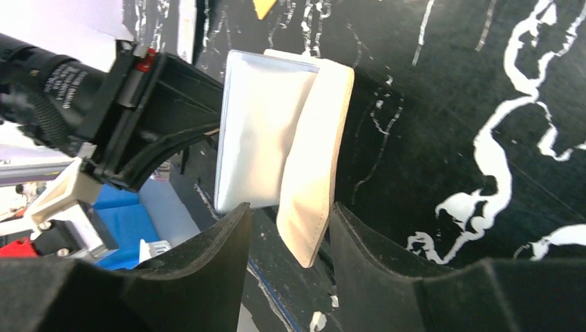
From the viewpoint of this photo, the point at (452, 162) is 14.4 centimetres away.
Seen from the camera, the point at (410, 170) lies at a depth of 16.1 centimetres.
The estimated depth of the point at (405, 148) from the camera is 16.2 centimetres.
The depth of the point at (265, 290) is 28.6 centimetres.
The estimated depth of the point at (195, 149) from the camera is 39.3 centimetres.
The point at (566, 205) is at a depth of 11.3 centimetres.
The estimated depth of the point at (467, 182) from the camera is 13.9 centimetres.
